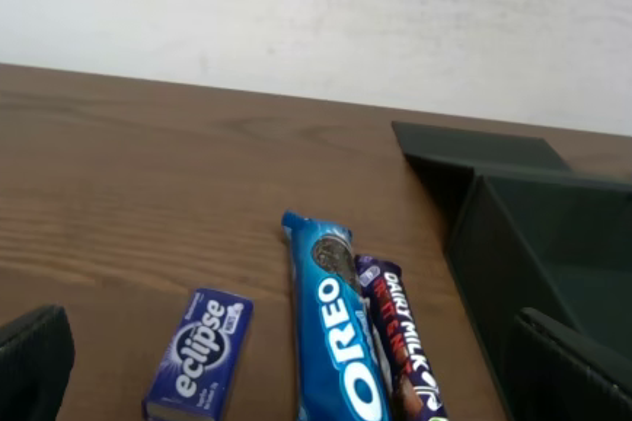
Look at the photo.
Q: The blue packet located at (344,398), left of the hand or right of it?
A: Right
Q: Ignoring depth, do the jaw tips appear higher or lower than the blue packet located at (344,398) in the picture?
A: Higher
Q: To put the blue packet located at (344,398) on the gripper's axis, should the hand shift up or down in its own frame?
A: Down
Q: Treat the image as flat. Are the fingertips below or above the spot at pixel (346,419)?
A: Above
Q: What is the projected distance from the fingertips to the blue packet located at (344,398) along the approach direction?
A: 0.084 meters
